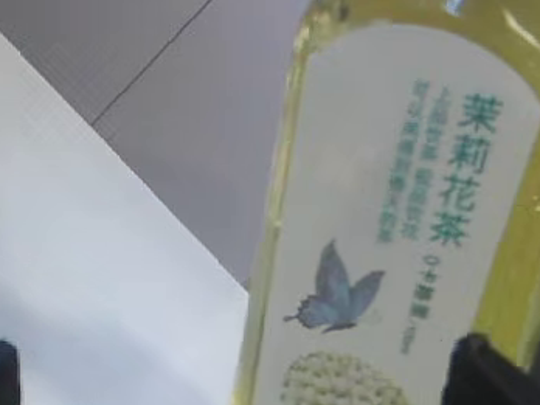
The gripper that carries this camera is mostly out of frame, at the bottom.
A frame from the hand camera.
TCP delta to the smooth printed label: 2.7 cm to the right; 0.3 cm up; 2.0 cm forward
